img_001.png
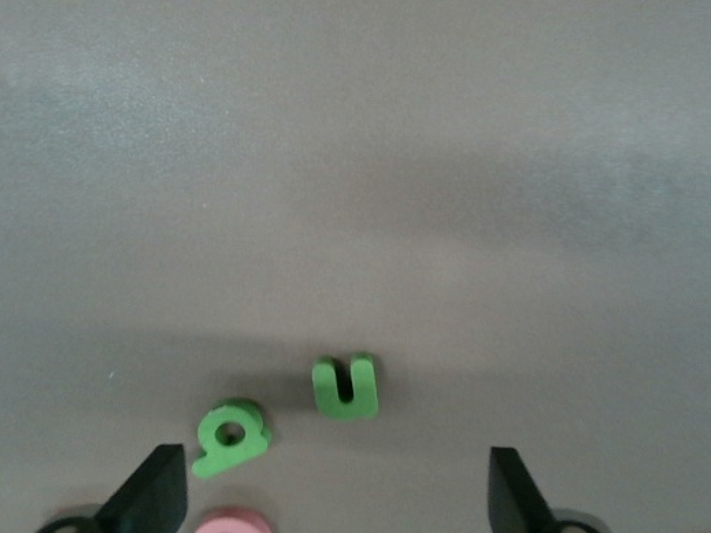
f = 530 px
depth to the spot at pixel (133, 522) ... 12 cm
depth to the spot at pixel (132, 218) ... 20 cm
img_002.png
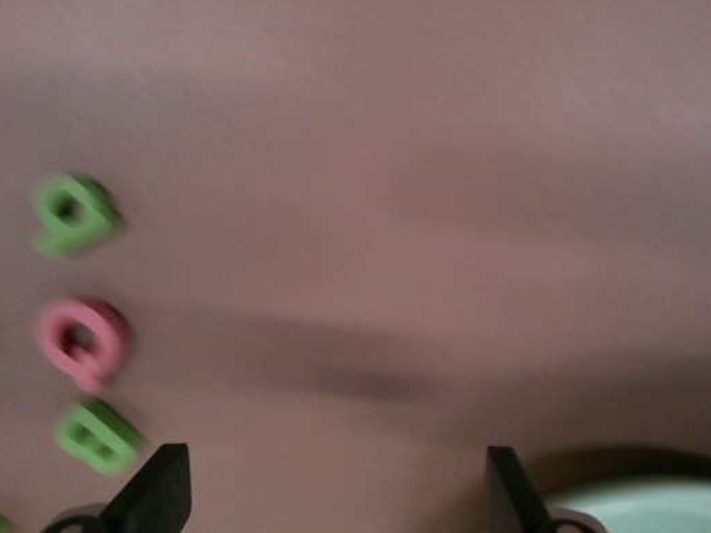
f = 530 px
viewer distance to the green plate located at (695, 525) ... 21 cm
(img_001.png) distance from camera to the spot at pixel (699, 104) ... 19 cm
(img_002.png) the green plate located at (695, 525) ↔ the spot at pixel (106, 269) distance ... 26 cm
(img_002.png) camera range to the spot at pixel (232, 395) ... 23 cm
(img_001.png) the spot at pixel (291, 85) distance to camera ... 19 cm
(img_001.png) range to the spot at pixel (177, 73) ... 19 cm
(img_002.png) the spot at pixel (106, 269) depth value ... 22 cm
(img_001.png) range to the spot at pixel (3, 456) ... 22 cm
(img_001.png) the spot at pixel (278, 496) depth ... 22 cm
